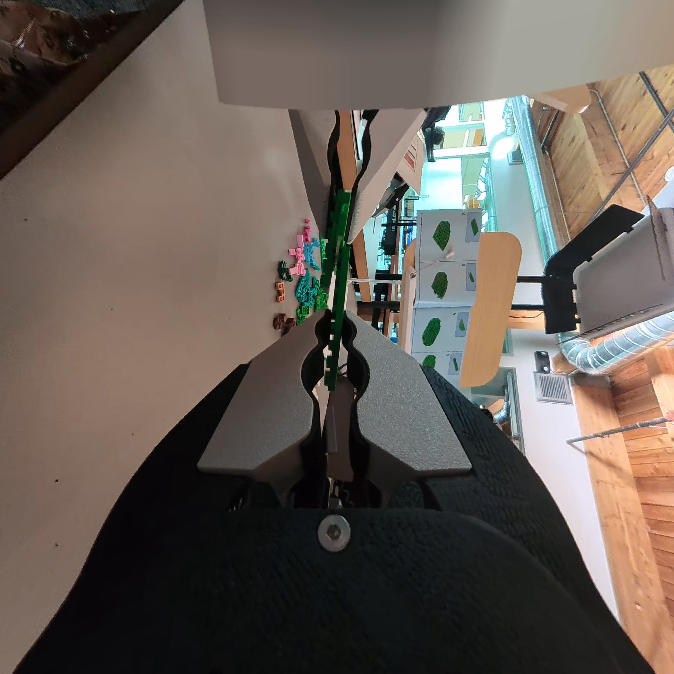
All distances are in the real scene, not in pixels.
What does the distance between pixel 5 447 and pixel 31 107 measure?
0.476 feet

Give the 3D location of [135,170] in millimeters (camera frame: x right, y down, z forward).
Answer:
(-116, -96, 163)

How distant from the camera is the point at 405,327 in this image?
58.6 cm

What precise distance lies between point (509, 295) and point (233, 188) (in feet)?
1.86

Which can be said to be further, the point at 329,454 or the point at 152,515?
the point at 329,454

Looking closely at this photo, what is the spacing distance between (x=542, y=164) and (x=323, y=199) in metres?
6.28

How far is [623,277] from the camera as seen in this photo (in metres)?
0.64

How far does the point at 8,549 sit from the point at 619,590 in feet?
15.09

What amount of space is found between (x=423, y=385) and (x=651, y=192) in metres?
4.96

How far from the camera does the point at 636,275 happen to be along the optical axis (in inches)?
23.86

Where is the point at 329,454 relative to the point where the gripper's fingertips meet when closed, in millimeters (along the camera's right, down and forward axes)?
(-18, 299, 537)

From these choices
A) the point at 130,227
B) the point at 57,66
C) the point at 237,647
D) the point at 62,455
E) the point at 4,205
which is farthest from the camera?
the point at 57,66

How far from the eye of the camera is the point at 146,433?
183 mm

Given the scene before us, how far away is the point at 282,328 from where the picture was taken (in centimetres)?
37.4

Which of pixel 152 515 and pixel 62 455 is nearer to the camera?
pixel 152 515

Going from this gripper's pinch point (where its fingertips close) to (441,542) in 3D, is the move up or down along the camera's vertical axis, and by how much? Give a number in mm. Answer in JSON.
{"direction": "down", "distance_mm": 49}

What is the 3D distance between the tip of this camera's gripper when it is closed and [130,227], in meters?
0.13

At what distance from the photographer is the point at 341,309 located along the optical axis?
12.8 centimetres

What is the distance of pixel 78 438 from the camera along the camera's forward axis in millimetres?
143

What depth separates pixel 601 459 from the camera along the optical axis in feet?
10.69

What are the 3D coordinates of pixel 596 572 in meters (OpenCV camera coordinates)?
(2.666, 2.418, 2.900)

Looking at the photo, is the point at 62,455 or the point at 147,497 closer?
the point at 147,497

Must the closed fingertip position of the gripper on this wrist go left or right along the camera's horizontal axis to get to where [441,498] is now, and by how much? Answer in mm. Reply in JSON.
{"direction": "right", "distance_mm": 22}

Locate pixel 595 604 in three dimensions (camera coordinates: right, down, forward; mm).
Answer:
(41, 43, 45)

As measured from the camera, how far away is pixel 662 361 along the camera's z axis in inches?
98.40

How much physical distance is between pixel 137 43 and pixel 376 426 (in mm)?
241

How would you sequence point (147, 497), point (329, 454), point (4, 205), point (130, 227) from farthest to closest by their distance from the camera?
1. point (329, 454)
2. point (130, 227)
3. point (4, 205)
4. point (147, 497)
